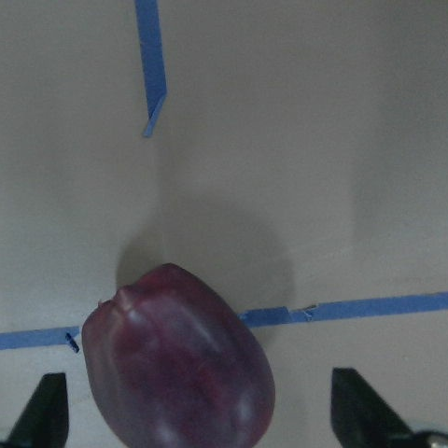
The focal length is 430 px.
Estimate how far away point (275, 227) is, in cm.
21.4
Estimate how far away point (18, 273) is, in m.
0.227
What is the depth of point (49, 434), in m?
0.124
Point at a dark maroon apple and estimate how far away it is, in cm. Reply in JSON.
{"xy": [179, 373], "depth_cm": 17.2}
